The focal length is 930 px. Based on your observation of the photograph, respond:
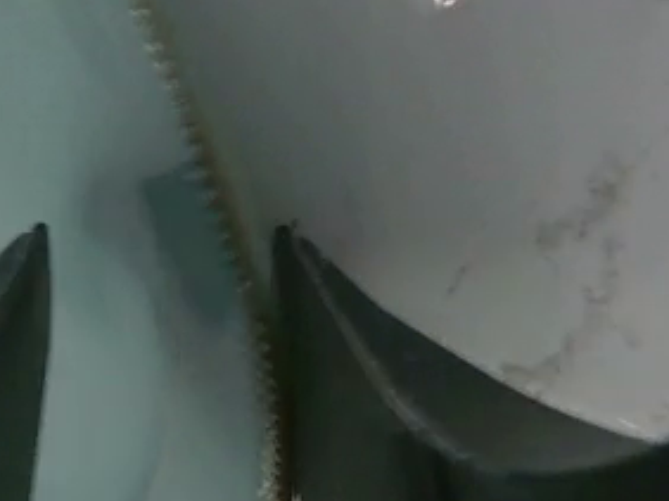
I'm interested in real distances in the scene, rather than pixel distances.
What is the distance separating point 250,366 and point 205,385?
0.013m

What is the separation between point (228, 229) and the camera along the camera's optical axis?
14.3 cm

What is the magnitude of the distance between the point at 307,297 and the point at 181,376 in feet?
0.157

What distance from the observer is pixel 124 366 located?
6.63 inches

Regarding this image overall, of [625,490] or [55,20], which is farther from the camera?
[55,20]

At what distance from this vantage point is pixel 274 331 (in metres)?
0.144

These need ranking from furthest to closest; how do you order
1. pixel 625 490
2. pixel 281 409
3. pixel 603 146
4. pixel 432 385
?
pixel 281 409
pixel 603 146
pixel 432 385
pixel 625 490

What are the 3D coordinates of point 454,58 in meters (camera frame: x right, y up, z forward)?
(0.016, 0.026, 0.125)

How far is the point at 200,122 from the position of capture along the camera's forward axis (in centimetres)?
14.1

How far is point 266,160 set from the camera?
0.148m

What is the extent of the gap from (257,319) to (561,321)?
0.141 ft

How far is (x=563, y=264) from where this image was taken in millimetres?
131

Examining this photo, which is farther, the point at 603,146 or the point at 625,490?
the point at 603,146

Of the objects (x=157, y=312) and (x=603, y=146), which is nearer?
(x=603, y=146)

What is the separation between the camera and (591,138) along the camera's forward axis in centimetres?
12.1

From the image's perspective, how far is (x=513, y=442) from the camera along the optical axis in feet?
0.245

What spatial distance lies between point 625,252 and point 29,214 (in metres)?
0.101

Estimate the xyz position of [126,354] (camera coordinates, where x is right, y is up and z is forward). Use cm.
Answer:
(-3.7, -1.9, 16.7)

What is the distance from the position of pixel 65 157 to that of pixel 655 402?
97mm

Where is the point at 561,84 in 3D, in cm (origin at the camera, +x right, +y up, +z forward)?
(2.8, 2.1, 12.0)

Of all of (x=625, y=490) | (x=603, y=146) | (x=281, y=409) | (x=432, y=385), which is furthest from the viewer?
(x=281, y=409)

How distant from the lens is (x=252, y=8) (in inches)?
5.37

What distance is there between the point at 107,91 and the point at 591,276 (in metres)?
0.075
